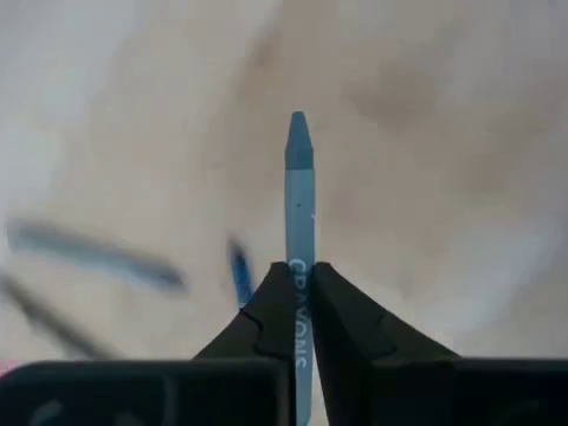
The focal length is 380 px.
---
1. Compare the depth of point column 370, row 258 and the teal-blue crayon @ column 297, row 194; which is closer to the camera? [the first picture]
the teal-blue crayon @ column 297, row 194
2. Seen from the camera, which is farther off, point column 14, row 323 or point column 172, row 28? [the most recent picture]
point column 14, row 323
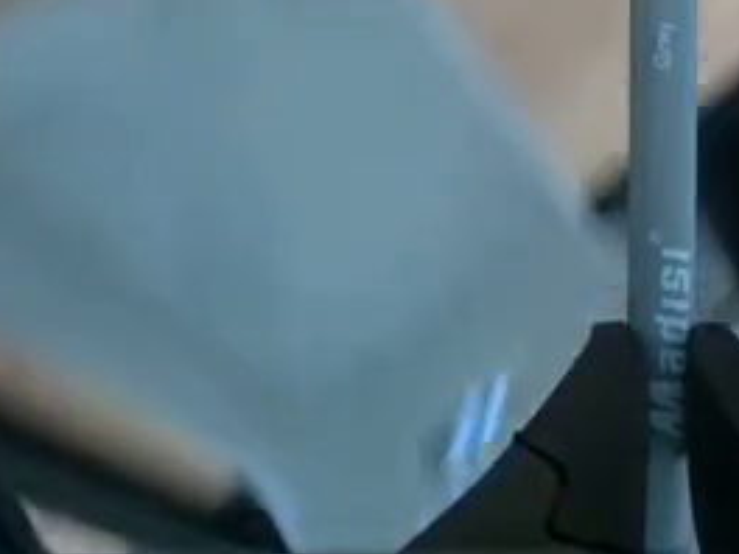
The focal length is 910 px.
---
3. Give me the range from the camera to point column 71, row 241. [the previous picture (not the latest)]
18.3 cm
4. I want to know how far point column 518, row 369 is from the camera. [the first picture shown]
3.6 cm
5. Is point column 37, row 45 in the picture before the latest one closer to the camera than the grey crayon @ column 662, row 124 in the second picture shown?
no
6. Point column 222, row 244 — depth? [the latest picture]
32.3 cm
